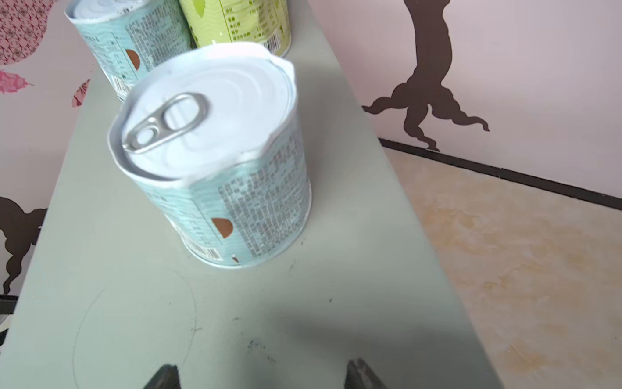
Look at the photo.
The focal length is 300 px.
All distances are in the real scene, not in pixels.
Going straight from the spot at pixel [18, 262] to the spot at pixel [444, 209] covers 85.5 cm.
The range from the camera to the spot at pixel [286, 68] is 11.4 cm.
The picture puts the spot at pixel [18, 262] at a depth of 52.8 cm.
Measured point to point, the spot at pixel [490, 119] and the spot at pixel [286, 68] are 56.1 cm apart.
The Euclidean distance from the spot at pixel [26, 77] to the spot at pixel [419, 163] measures 75.0 cm.
